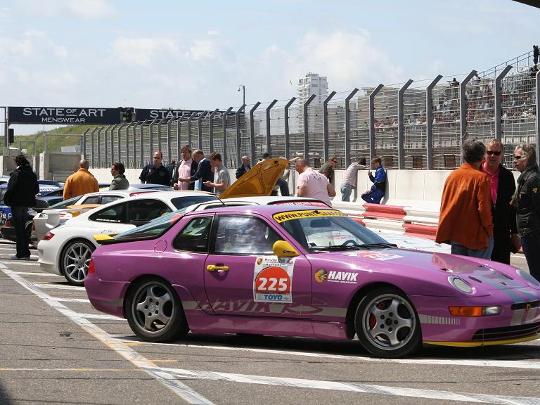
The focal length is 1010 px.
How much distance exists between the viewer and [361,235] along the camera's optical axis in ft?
28.8

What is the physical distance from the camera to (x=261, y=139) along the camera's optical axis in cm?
3180

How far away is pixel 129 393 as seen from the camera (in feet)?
21.6

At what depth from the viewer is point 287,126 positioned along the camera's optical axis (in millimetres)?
30027

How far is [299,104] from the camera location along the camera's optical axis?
2927 centimetres

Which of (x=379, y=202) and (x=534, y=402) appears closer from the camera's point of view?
(x=534, y=402)

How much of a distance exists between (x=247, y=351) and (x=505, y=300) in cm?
218

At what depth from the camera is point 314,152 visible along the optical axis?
29.1m

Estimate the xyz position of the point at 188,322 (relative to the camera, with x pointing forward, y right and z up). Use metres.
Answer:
(8.72, -0.70, -1.04)

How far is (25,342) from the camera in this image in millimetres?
8759

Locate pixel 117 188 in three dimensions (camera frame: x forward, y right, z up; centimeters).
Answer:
(1822, -276, 25)

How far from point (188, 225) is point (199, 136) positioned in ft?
89.8

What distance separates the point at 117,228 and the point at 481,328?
24.9 ft

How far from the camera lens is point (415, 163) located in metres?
24.2

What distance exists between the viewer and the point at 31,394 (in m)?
6.55

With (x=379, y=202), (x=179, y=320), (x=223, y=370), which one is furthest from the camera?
(x=379, y=202)

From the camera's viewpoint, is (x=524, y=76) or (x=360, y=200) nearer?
(x=524, y=76)

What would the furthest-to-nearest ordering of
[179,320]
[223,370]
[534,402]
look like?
[179,320] > [223,370] > [534,402]

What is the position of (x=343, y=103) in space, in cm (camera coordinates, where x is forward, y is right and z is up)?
(2718, 199, 267)

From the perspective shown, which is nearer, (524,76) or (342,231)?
(342,231)

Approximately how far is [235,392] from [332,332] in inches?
59.5

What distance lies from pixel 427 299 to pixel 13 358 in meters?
3.26

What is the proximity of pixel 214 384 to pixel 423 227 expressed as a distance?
1291 centimetres
